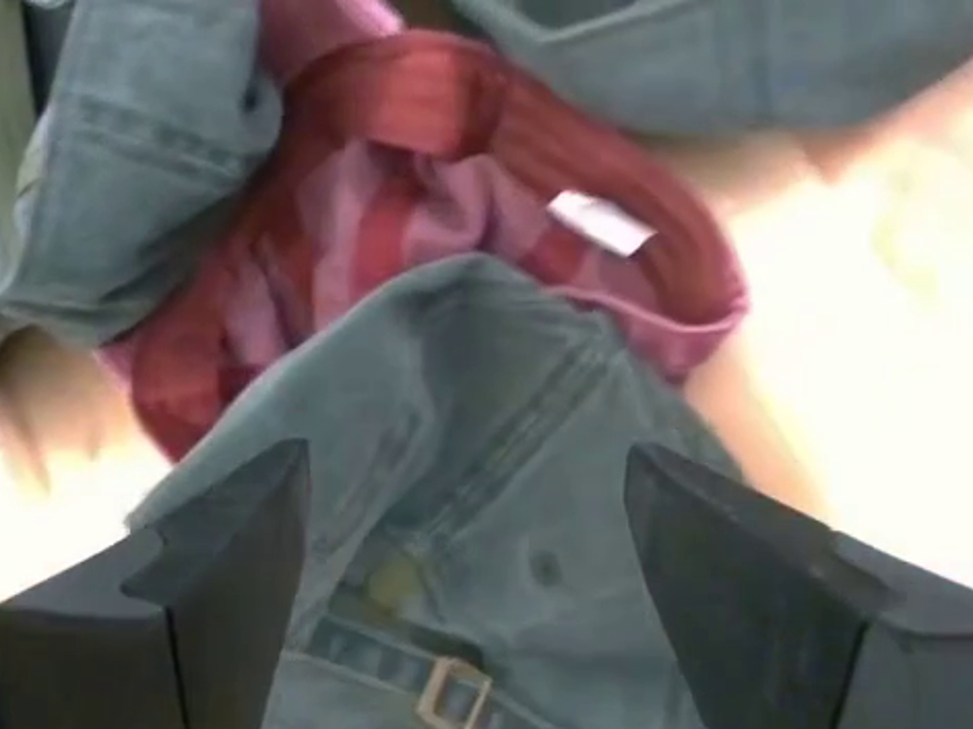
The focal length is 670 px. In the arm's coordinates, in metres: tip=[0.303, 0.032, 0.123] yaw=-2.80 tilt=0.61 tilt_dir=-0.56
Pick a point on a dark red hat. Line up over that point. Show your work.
Dark red hat: pixel (432, 230)
Going straight down, the gripper lands at: (573, 463)
Offset right in the picture ≈ -0.040 m
Offset up in the picture ≈ 0.073 m
Picture right, in the arm's axes = (cos(yaw), sin(yaw)) = (cos(-2.80), sin(-2.80)) = (-0.942, -0.335)
Picture up, in the arm's axes = (-sin(yaw), cos(yaw)) = (0.335, -0.942)
Move = offset right · picture right + offset up · picture up = -0.040 · (-0.942, -0.335) + 0.073 · (0.335, -0.942) = (0.062, -0.055) m
New position = tip + move = (0.303, 0.032) + (0.062, -0.055) = (0.365, -0.023) m
Distance to move = √(0.062² + (-0.055)²) = 0.083 m
Lined up before the move (within 0.02 m)? 0.083 ≥ 0.02, so no
